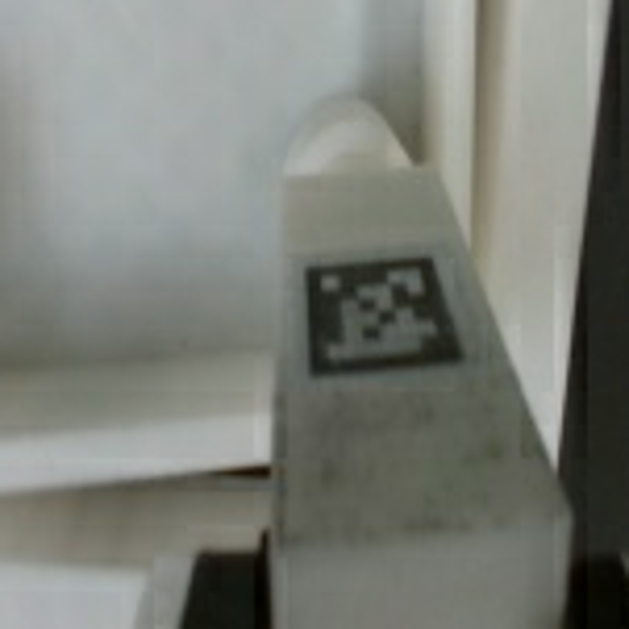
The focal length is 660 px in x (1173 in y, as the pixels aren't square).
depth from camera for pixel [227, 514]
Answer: Around 0.153m.
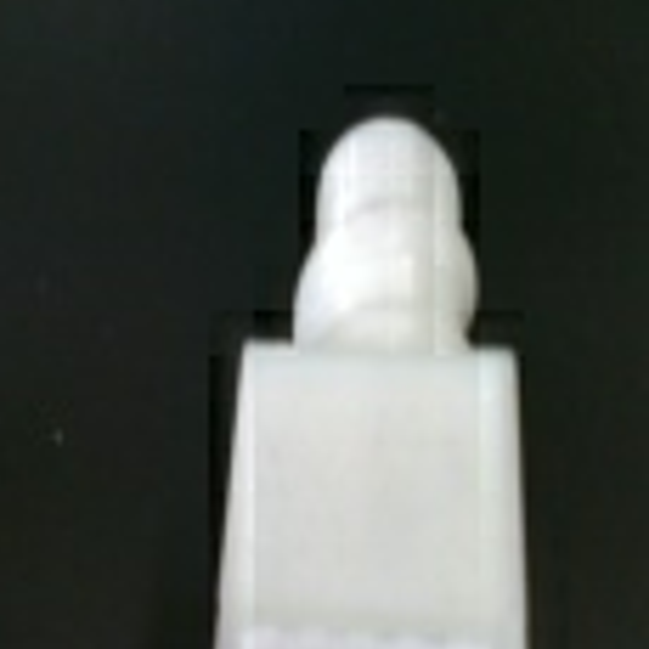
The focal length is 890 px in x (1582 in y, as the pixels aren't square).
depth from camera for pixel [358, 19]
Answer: Around 0.164m.
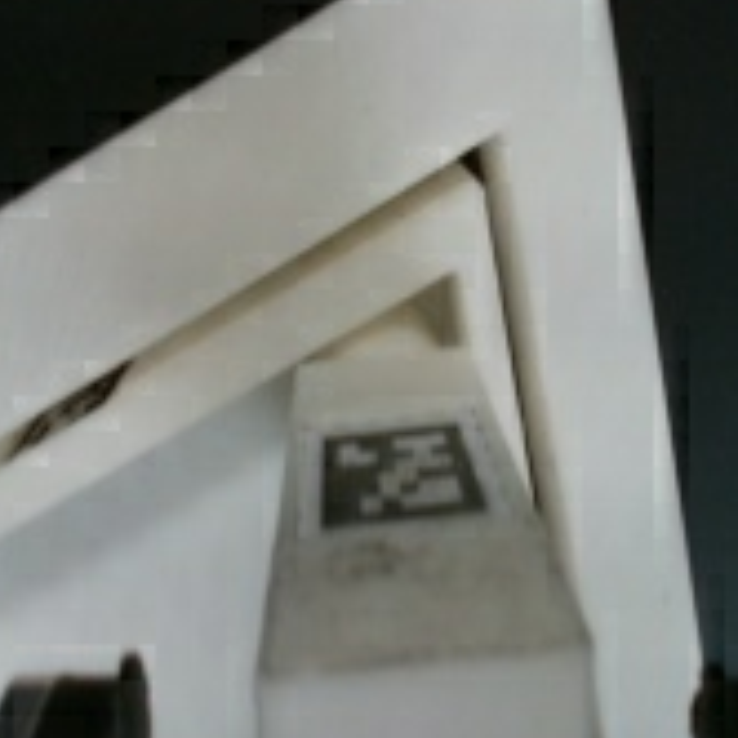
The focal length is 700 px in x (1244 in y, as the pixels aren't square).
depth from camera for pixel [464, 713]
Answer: Around 0.073m.
